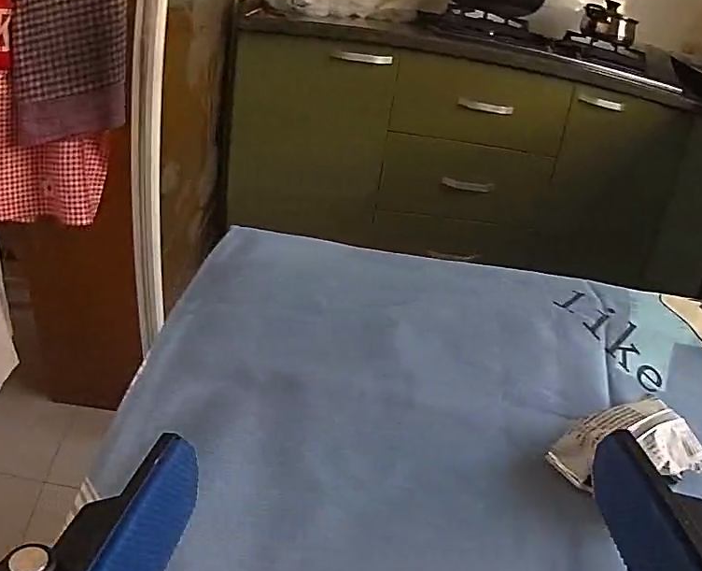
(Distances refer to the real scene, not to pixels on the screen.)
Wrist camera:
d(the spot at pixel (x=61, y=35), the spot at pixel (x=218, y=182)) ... 769 mm
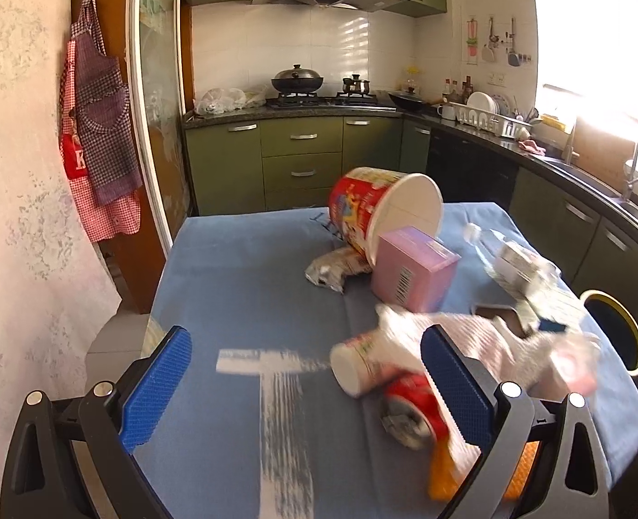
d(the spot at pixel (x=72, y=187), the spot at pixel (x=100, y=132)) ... 211 mm
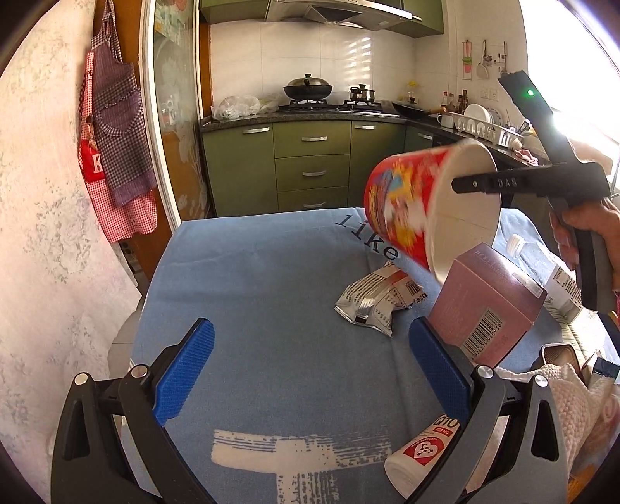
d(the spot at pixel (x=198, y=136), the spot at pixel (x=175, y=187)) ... 561 mm
